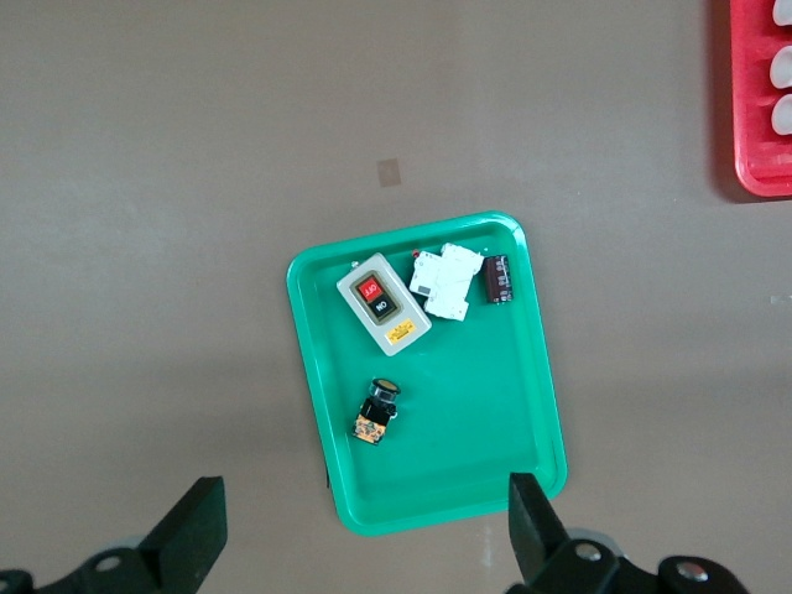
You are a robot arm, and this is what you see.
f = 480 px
Check whether the small knob at pixel [378, 412] sits less than 20 centimetres away from the jaw tips. (Y/N) N.
What distance lies between the switch box at pixel [383, 309] and the tips of the gripper, in centimeters? Round it. Don't use digits. Thirty-four centimetres.
